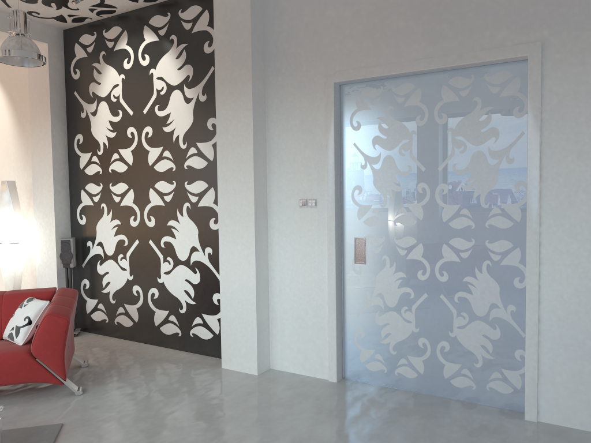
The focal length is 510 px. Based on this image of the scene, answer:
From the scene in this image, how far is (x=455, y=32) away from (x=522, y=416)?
2750 millimetres

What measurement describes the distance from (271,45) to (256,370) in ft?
9.27

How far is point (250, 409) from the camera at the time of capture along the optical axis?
3.76 m

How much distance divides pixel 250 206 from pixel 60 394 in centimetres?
215

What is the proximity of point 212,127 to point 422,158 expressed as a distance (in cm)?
203

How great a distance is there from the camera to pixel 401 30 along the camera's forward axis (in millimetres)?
3844

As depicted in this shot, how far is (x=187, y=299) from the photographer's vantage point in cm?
511

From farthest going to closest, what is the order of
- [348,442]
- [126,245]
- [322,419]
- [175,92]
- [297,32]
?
[126,245]
[175,92]
[297,32]
[322,419]
[348,442]

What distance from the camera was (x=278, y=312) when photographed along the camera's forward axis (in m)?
4.56

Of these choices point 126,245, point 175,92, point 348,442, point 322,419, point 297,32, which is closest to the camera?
point 348,442

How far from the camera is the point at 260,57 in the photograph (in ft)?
14.5

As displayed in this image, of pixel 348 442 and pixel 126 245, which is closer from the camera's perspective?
pixel 348 442

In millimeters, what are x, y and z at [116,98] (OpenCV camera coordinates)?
(-1924, -1317, 5495)

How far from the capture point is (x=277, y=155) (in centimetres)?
447

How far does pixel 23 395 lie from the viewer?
13.4 feet

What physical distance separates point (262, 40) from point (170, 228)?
205 centimetres

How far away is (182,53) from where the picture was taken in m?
4.98

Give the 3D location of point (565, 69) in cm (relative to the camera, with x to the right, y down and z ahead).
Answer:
(174, -98, 330)

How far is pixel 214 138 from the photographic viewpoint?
4.83m

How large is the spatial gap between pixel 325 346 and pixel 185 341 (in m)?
1.61

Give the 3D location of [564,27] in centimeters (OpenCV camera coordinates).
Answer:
(173, -125, 329)

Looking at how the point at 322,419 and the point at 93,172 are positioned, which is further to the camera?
the point at 93,172

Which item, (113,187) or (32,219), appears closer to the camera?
(113,187)
